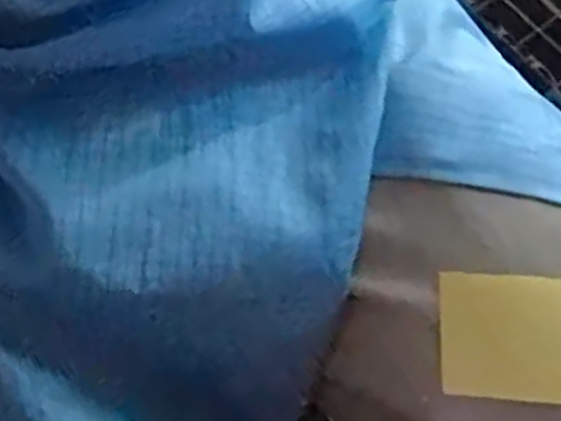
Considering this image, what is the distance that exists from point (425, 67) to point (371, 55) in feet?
0.073

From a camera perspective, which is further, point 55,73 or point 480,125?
point 480,125

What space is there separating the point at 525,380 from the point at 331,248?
73 millimetres

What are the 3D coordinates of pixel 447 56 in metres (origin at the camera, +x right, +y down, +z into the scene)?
(0.063, -0.059, 0.304)

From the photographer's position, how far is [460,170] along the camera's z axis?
281 mm

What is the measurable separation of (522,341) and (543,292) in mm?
17

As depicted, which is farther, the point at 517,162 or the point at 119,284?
the point at 517,162

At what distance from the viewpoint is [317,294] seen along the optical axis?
10.89 inches

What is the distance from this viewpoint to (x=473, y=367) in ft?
0.879

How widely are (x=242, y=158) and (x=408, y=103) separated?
64mm

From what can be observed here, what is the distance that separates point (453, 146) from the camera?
28.5 cm

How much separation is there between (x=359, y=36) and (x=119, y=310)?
126 mm

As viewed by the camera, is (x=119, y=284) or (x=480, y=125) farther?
(x=480, y=125)

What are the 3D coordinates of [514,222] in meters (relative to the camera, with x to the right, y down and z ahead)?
(0.078, 0.004, 0.274)

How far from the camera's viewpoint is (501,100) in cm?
30.2

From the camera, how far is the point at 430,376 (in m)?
0.273

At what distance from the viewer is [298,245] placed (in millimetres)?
272

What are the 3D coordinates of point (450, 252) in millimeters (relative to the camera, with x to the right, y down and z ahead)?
(56, 13, 273)

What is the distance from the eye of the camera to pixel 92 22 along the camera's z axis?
0.250m

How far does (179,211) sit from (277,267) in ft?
0.125

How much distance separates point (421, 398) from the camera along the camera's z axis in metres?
0.275
